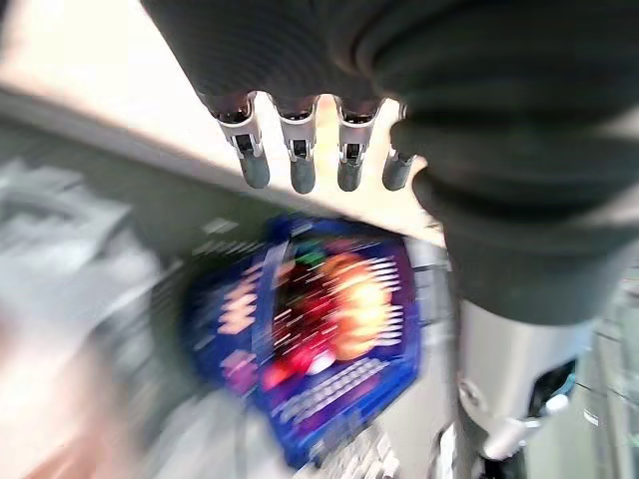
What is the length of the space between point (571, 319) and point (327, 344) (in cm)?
59.7

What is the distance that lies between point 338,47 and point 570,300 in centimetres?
6.8

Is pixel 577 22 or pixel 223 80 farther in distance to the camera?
pixel 223 80

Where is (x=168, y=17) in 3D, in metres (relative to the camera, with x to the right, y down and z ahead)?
(-0.031, -0.048, 0.061)

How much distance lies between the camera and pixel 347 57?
0.063 metres

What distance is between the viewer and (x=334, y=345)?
2.107 feet

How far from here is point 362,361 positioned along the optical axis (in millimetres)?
630

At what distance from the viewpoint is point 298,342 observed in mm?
603

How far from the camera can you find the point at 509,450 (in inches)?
3.35

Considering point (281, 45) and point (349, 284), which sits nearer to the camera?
point (281, 45)

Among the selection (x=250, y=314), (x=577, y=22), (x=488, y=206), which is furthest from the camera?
(x=250, y=314)

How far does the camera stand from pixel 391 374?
59.5cm

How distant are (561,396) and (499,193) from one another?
2.22 inches

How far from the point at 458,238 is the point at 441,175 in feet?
0.046

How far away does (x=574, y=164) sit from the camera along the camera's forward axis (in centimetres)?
4.7

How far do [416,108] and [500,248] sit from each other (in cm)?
3.2

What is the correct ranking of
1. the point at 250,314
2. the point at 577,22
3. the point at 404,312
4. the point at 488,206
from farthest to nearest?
the point at 404,312 > the point at 250,314 > the point at 488,206 > the point at 577,22

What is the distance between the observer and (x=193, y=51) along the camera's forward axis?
0.224 feet

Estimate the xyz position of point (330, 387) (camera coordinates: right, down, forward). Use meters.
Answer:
(0.009, 0.218, 0.529)

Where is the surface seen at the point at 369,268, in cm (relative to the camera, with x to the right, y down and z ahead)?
(8.9, 2.0, 63.0)

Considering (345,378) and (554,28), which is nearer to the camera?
(554,28)

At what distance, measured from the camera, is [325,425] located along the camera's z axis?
1.448 ft
